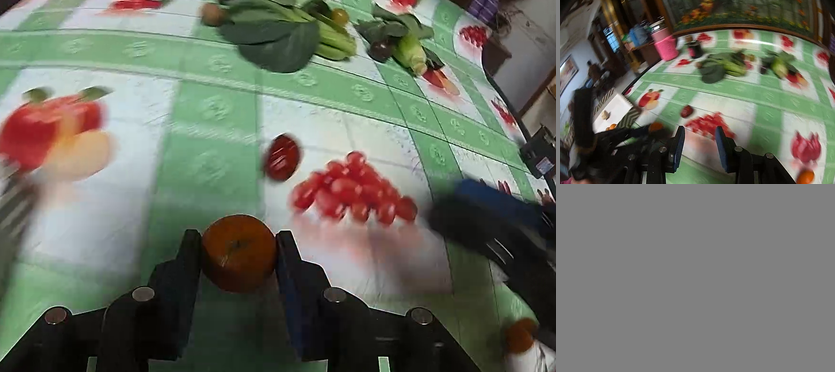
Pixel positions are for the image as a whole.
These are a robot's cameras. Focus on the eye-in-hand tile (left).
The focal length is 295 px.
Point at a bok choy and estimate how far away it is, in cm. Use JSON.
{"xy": [412, 56], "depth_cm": 28.5}
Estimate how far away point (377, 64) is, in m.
0.29
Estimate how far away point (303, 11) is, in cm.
25.7
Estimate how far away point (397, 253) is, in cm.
15.6
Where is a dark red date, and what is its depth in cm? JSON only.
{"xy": [282, 157], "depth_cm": 16.2}
